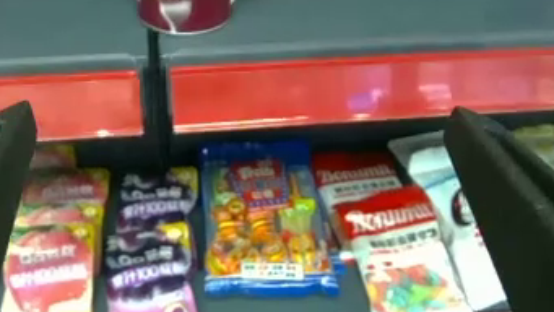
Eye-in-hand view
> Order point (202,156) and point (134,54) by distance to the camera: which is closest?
point (134,54)
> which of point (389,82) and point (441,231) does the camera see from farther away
point (441,231)
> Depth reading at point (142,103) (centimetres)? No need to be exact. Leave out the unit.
31
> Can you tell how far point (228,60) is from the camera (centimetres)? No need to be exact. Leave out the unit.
32
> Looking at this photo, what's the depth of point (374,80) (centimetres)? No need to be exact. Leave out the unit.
34
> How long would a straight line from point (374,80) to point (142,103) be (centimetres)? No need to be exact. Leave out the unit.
14
